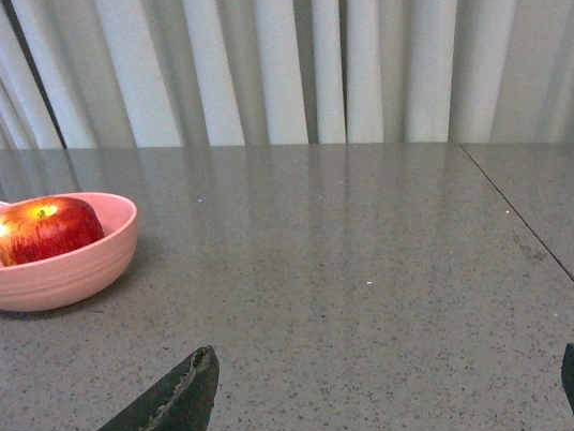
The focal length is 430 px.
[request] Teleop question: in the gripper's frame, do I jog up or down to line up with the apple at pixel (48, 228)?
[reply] down
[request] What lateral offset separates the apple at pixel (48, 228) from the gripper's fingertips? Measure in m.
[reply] 0.221 meters to the left
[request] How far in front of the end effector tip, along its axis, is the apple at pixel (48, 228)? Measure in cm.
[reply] 19.8 centimeters
